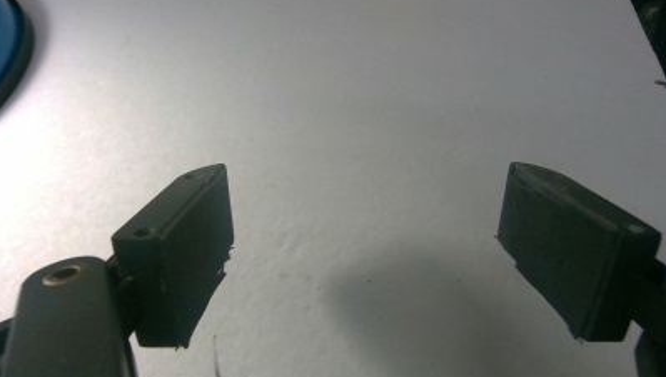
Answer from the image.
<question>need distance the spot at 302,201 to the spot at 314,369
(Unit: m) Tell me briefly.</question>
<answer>Around 0.056 m, point to point.</answer>
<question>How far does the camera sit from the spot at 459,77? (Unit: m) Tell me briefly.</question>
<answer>The depth is 0.158 m.</answer>
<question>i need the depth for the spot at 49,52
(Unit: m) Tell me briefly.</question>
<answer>Approximately 0.180 m.</answer>
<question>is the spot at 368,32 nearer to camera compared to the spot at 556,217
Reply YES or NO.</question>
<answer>NO</answer>
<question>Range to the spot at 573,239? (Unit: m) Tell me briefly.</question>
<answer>About 0.071 m.</answer>
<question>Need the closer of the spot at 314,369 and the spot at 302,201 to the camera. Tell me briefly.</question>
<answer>The spot at 314,369, it seems.</answer>
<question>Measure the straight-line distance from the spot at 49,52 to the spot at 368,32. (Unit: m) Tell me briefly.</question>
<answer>0.157 m or so.</answer>
